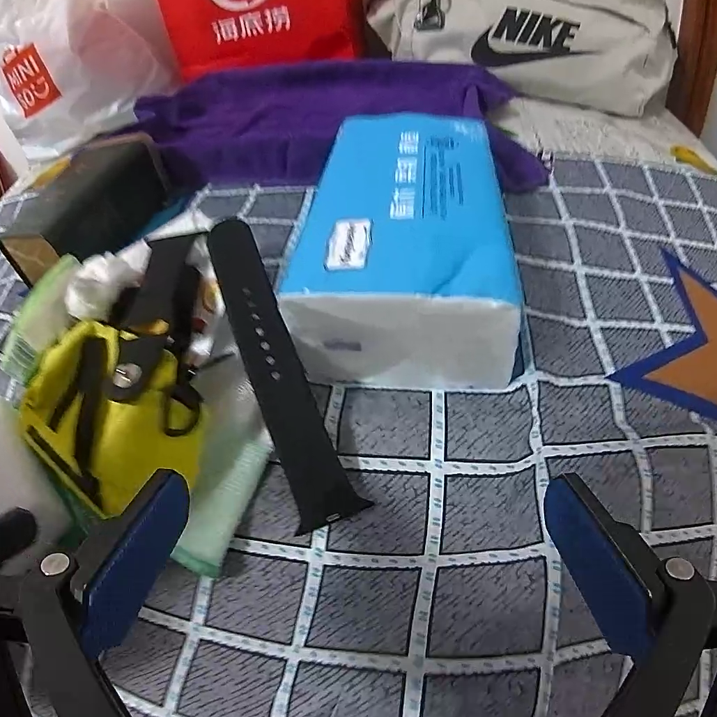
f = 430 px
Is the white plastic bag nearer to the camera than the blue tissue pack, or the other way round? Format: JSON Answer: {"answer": "blue tissue pack"}
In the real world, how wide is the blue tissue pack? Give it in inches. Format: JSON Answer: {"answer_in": 3}
